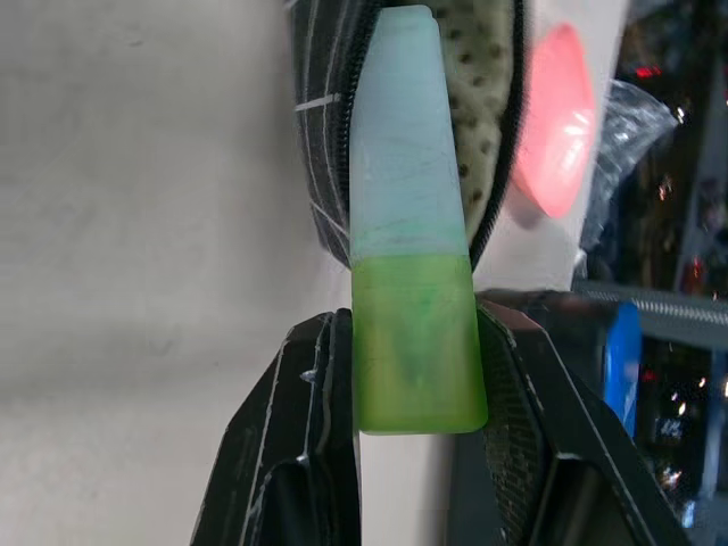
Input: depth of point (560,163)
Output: 419 mm from the camera.
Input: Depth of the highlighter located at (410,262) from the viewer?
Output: Close to 90 mm.
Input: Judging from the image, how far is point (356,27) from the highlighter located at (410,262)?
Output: About 54 mm apart.
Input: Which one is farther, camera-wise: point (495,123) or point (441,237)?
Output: Point (495,123) is further.
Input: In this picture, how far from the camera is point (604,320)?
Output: Depth: 296 mm.
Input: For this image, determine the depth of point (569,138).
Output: Point (569,138) sits about 423 mm away.
